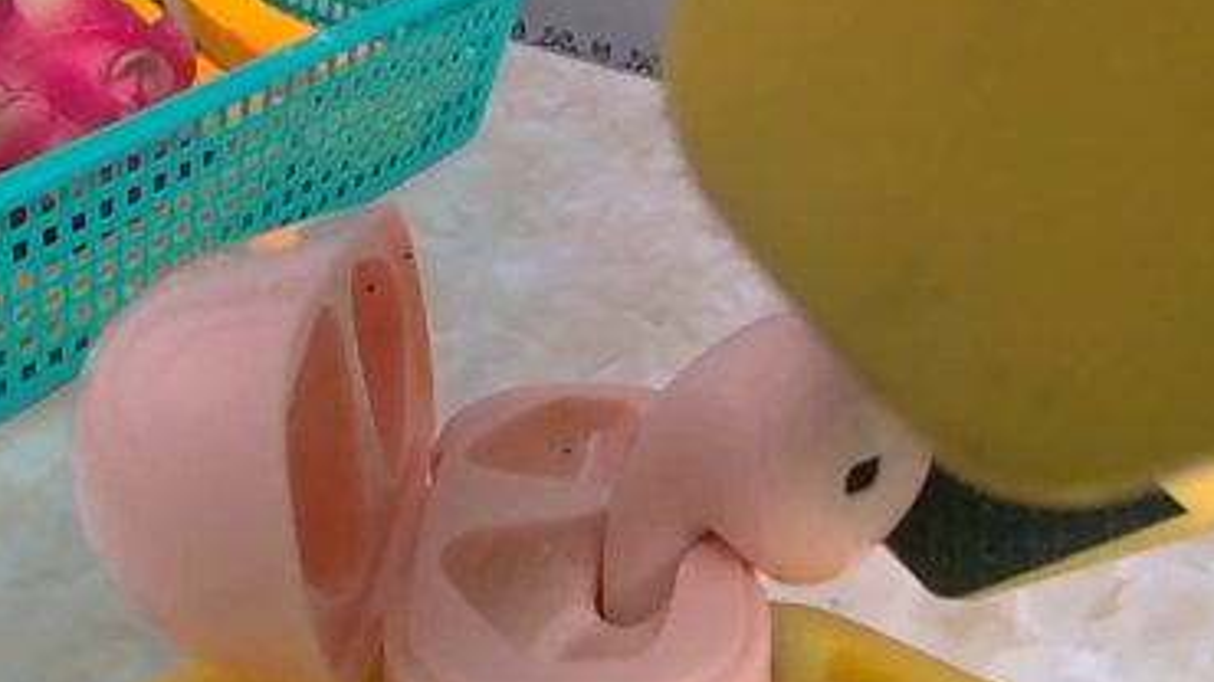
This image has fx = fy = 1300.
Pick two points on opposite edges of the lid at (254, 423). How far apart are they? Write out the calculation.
True size ≈ 2.3 cm
Edge pixels: (254, 247), (254, 673)
Size in pixels = 673 - 247 = 426 px
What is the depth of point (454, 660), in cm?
6.1
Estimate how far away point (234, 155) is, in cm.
45.7
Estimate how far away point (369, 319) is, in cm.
8.7
